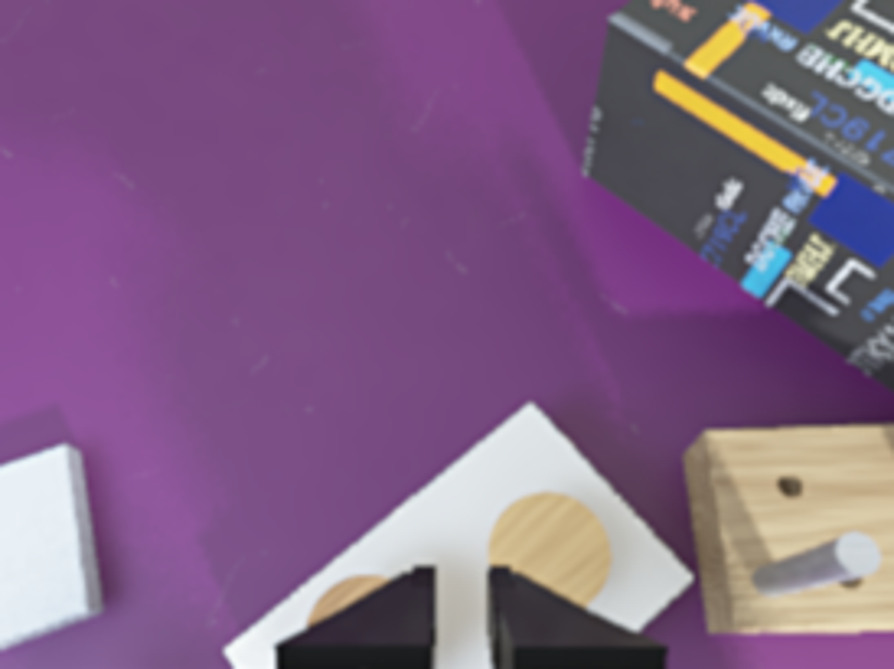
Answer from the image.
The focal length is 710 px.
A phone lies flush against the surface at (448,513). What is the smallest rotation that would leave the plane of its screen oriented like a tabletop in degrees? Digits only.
0

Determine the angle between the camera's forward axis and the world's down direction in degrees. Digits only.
25

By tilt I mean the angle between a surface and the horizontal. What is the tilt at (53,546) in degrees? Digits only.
0

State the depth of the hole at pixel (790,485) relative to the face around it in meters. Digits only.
0.010

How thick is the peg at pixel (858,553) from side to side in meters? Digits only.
0.009

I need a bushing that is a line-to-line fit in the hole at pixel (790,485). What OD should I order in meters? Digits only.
0.007

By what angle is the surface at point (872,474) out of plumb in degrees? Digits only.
90

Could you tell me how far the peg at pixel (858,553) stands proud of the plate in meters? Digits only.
0.053

